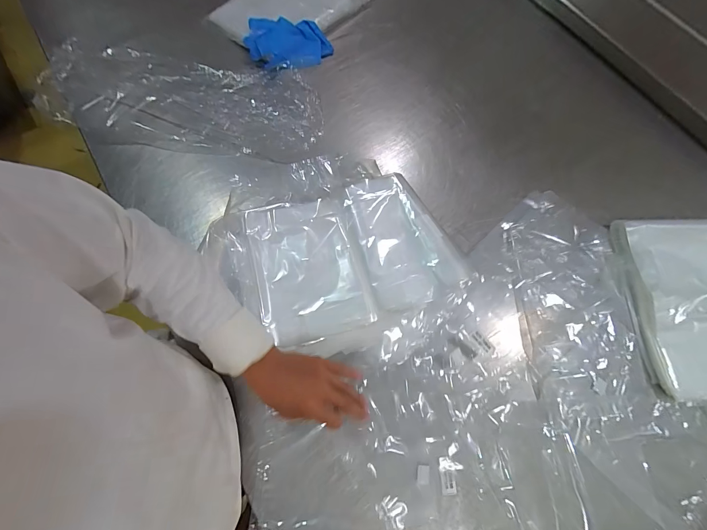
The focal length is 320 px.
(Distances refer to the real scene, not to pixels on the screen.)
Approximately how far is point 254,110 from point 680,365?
2.830ft

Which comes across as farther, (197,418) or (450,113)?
(450,113)

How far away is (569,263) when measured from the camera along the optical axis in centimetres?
54.8

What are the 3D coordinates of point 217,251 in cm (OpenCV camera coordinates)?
(-21.5, -2.1, 50.9)

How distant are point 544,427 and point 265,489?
402mm

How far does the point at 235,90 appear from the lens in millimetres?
676

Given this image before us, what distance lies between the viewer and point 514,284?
20.39 inches

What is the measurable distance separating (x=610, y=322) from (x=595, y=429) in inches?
6.44

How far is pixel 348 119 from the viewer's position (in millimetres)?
668

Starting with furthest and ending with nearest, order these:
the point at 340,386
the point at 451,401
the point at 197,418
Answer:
1. the point at 451,401
2. the point at 340,386
3. the point at 197,418

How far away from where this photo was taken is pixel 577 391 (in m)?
0.484

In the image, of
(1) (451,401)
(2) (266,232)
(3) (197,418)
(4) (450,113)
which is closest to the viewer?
(3) (197,418)

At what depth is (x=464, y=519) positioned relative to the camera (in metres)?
0.435

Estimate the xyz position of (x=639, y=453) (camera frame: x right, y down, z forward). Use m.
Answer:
(0.408, 0.269, 0.461)

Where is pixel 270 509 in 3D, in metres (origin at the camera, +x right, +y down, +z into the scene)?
(-0.111, 0.328, 0.434)

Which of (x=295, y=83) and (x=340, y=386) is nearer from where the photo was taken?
(x=340, y=386)

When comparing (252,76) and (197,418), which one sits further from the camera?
(252,76)

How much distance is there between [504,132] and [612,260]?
32.3 centimetres

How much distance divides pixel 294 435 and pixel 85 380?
0.983 feet

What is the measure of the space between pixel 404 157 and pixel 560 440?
0.534 m

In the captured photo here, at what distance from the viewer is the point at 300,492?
44.2 cm

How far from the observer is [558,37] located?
0.654 metres

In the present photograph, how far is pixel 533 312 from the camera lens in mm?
508
